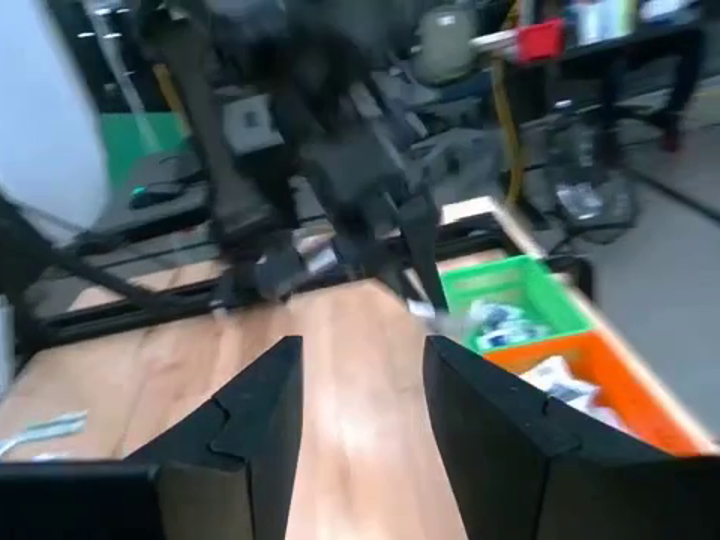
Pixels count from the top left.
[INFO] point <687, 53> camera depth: 2.58 m.
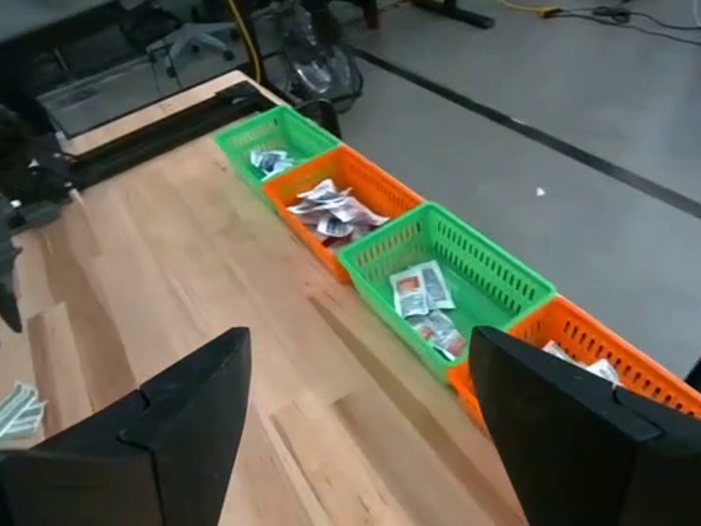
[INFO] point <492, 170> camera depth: 1.94 m.
